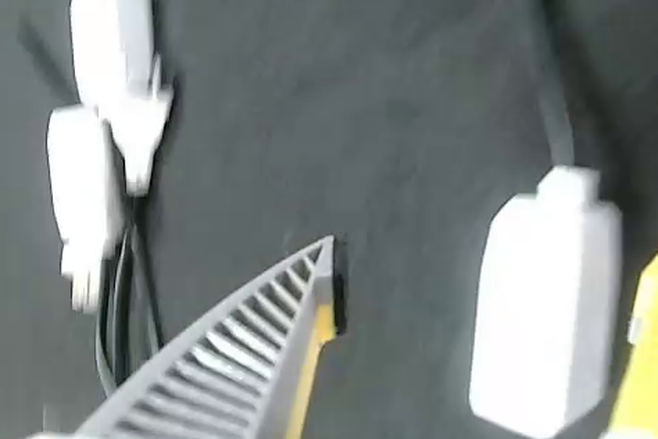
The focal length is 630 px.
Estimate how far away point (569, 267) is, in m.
0.134
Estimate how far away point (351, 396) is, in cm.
20.3
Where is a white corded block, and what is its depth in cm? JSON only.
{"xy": [550, 263], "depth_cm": 13.6}
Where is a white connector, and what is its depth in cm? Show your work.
Pixel: (88, 210)
Edges: (75, 106), (98, 293)
Apparent size = √((98 - 75)² + (293 - 106)²) = 188 px
Real size ≈ 8.1 cm
Depth = focal length · real size / apparent size = 630 · 8.1 / 188 = 27.1 cm
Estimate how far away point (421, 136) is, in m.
0.191
